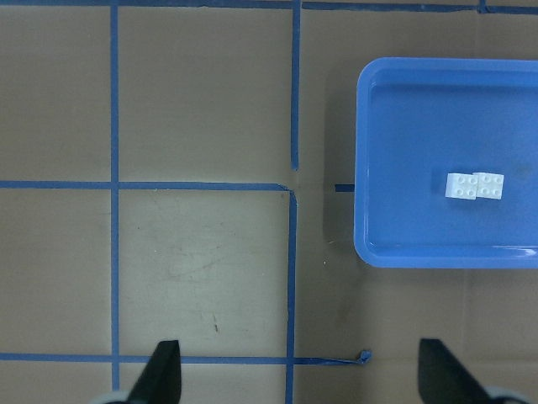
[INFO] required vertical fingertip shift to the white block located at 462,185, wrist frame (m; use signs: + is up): +0.04
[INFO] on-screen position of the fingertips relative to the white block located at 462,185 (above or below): below
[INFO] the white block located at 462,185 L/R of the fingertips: right
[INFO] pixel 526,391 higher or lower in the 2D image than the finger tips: lower
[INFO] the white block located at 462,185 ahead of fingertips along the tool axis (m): 0.35
